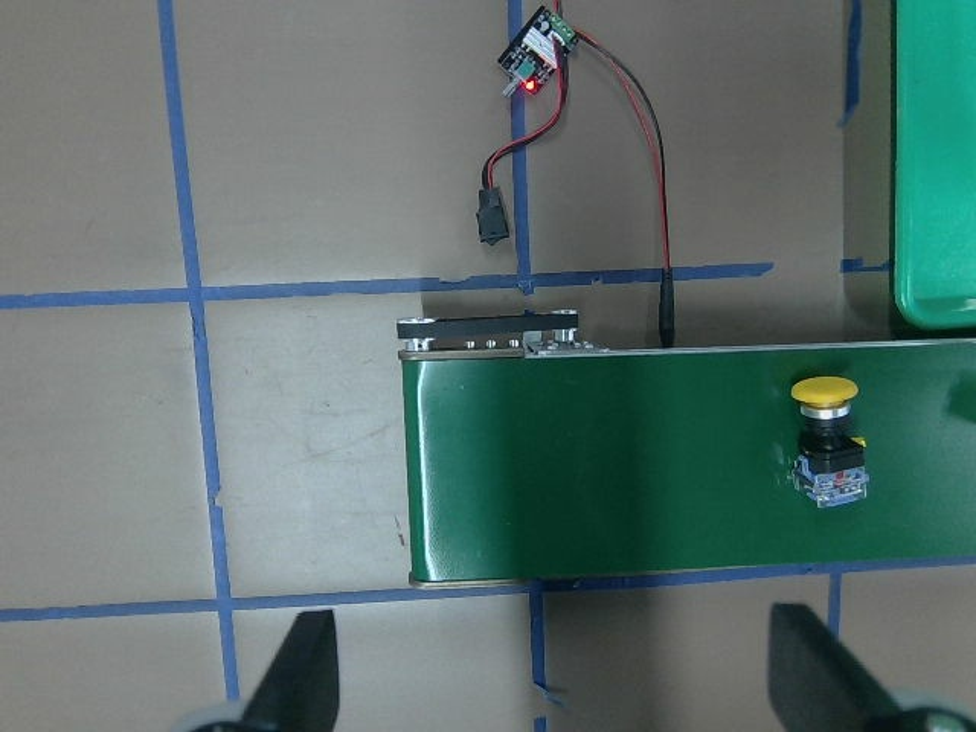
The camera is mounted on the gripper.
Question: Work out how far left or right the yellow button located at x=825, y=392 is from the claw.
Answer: From here, 20.1 cm right.

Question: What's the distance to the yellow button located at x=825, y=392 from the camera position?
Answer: It's 45.8 cm away.

